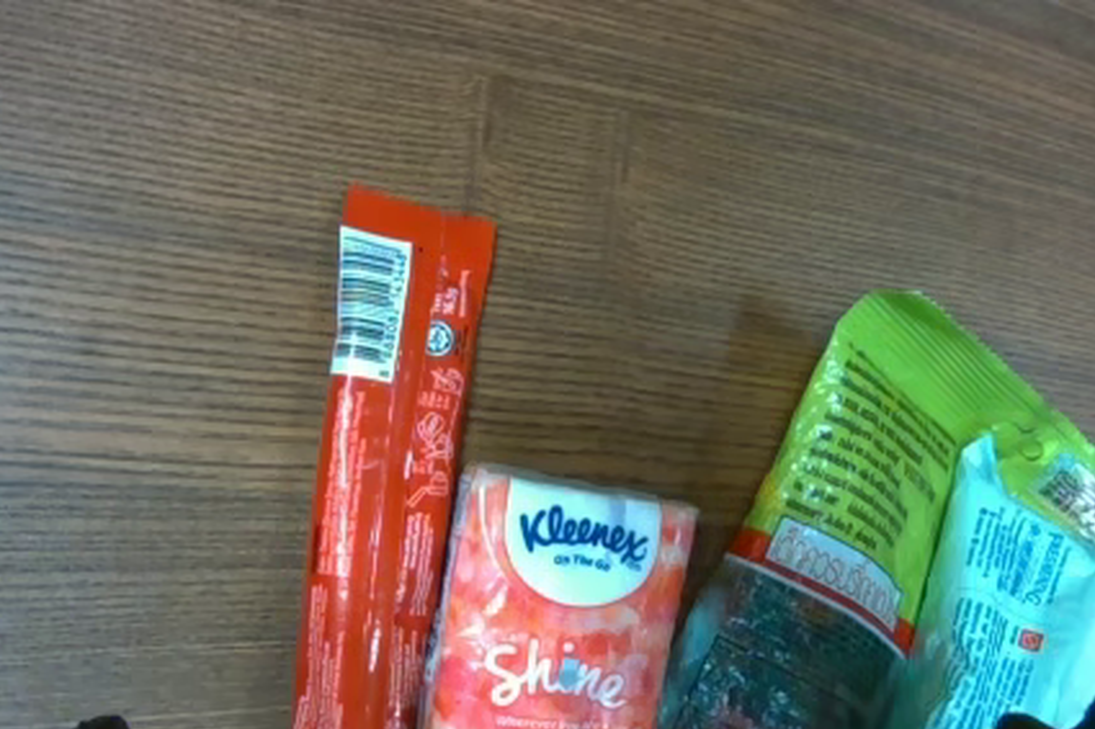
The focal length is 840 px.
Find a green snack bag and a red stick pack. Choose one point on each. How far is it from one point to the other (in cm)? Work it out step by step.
Green snack bag: pixel (789, 647), depth ≈ 20.7 cm
Red stick pack: pixel (418, 248), depth ≈ 18.8 cm
Gap in the image plane ≈ 12.9 cm
Depth gap = 20.7 − 18.8 = 1.9 cm
Straight-line distance = √(gap in the image plane² + depth gap²) = √(12.9² + 1.9²) = 13.0 cm
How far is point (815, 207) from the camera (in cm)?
23.1
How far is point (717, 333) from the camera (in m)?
0.223
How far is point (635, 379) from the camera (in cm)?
21.5
